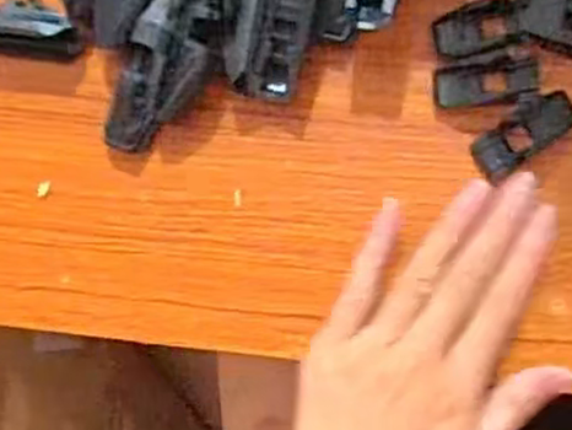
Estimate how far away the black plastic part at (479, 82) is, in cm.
34.6
